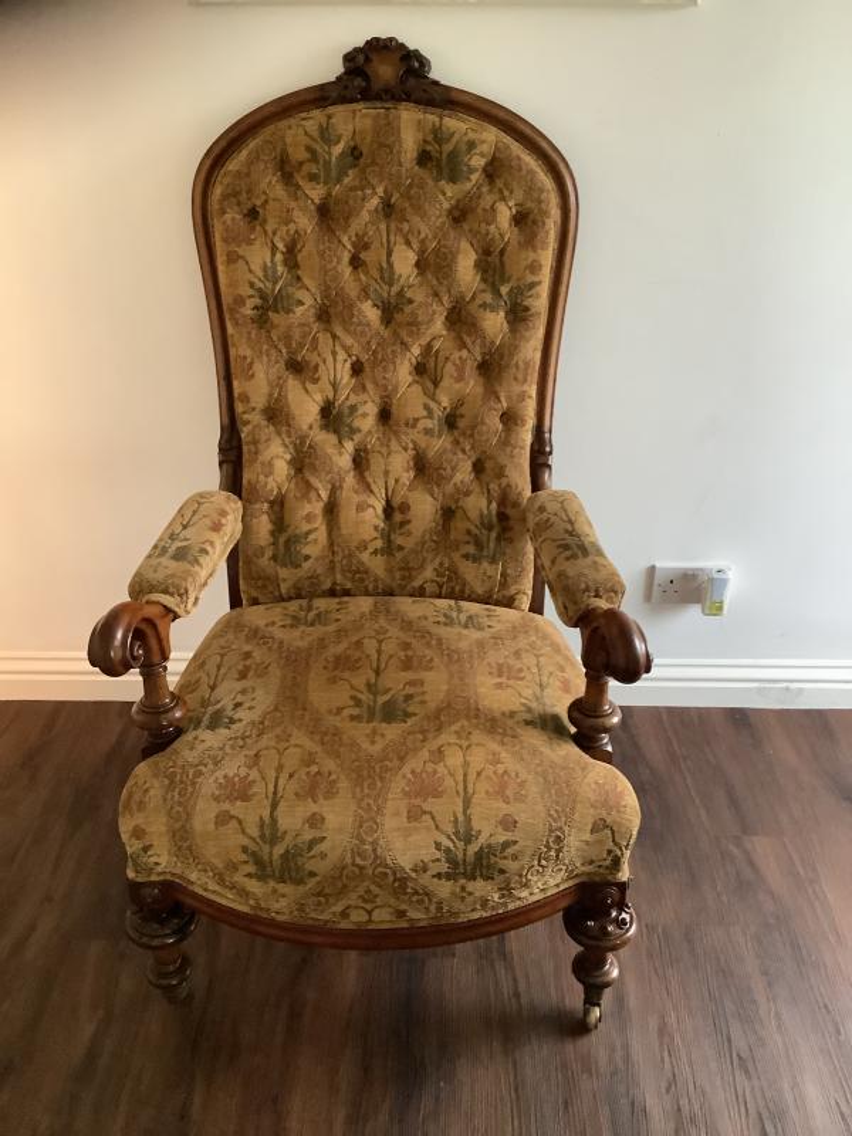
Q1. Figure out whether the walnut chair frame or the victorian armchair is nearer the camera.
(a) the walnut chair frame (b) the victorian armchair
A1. (a)

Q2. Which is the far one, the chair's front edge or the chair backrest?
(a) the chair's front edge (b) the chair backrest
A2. (b)

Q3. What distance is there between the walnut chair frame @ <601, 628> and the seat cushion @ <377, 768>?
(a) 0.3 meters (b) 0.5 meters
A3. (a)

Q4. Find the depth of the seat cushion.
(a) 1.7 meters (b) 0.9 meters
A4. (a)

